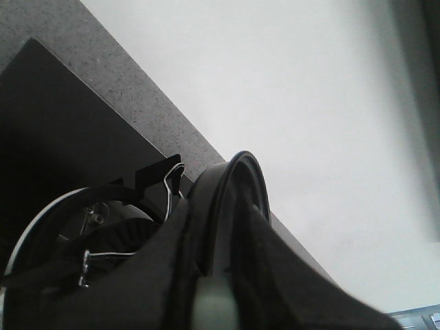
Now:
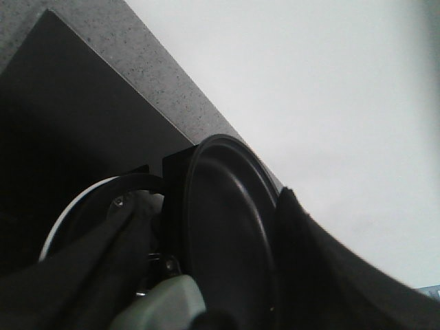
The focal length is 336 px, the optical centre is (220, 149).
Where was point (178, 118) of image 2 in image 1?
[155, 136]
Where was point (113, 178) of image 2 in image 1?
[84, 188]
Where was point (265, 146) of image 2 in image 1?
hidden
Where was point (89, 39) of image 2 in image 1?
[70, 63]
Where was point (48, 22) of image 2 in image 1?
[32, 49]
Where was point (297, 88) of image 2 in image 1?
[268, 108]
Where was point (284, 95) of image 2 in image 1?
[257, 115]
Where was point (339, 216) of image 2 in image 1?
[318, 233]
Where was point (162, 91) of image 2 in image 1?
[140, 111]
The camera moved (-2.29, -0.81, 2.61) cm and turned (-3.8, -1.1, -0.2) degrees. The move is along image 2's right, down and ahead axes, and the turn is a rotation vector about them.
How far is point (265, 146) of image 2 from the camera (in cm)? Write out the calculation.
In image 1: hidden, so can't triangulate
Depth ≈ 52.9 cm
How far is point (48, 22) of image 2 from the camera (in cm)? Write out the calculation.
In image 1: (32, 49)
Lens distortion: small
Without the rotation = (32, 49) rotated by (3.8, 1.1, 0.2) degrees = (37, 25)
Shift in x = 37 - 48 = -11 px
Pixels from centre = 37 - 220 = -183 px
Depth = (focal length × move right - pixels from centre × move ahead) / shift = (336 × (-2.29) - (-183) × 2.61) / (-11) = (-769.44 - (-477.63)) / (-11) = -291.81 / (-11) = 26.5 cm
